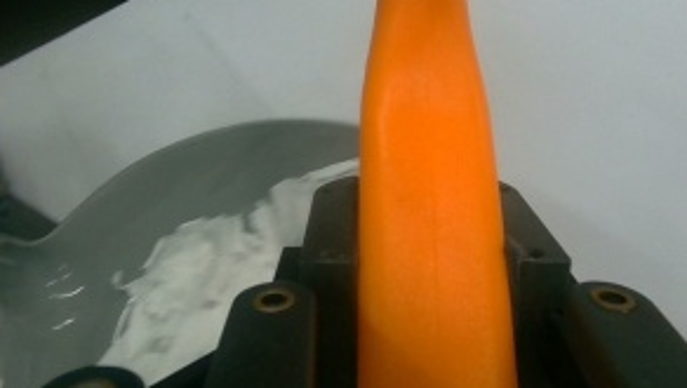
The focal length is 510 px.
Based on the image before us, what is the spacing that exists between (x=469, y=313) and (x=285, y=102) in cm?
20.8

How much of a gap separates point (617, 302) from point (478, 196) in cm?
2.5

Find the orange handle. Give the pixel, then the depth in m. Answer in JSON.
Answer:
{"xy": [434, 201], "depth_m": 0.081}

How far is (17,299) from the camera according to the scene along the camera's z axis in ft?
0.65

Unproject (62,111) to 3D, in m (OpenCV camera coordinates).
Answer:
(-0.162, -0.048, 0.302)

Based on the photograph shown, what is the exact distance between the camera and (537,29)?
253 millimetres

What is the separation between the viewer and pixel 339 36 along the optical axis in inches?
11.19

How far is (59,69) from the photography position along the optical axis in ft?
1.07

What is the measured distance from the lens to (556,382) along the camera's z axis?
2.95 inches

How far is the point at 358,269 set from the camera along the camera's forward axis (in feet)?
0.27

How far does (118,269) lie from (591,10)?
0.25 meters

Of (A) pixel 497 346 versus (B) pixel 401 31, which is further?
(B) pixel 401 31

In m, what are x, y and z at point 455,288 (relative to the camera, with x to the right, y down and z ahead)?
(0.017, 0.014, 0.075)

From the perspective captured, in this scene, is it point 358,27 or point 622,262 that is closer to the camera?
point 622,262

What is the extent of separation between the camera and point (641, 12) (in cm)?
24.4

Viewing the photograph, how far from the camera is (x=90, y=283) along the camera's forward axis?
0.698 feet

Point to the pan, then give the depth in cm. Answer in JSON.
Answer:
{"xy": [196, 161], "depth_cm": 21.8}

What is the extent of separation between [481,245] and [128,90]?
0.897 feet
